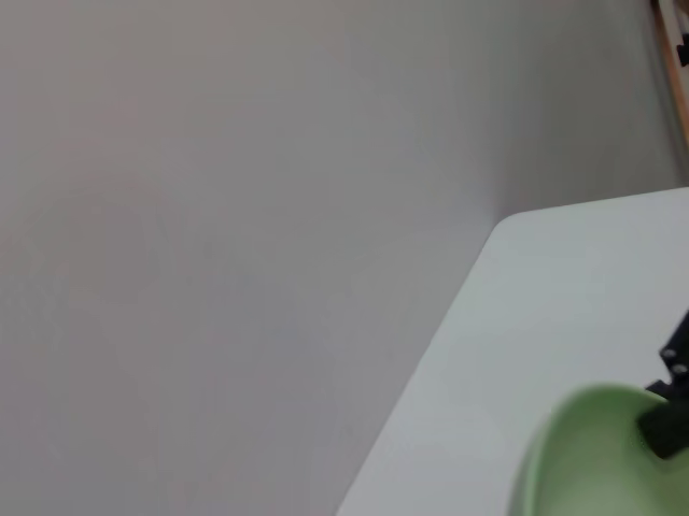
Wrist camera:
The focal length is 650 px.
pixel <84, 156> camera range (mm) ... 389
pixel <549, 19> z distance from camera (mm) ... 912
which nearer pixel <71, 285> vs pixel <670, 26> ... pixel <71, 285>
more distant of pixel <184, 130> / pixel <616, 333> ... pixel <616, 333>
pixel <373, 423> camera distance (mm) ... 579
